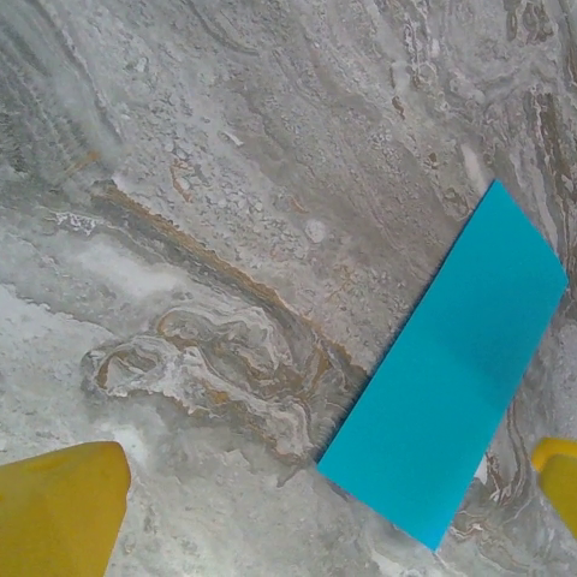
### What's the left-right separation from the fingertips to the paper @ (450, 372) (cm)?
Roughly 5.1 cm right for the paper @ (450, 372).

### please estimate depth for the paper @ (450, 372)
Use cm.
26.6 cm from the camera.

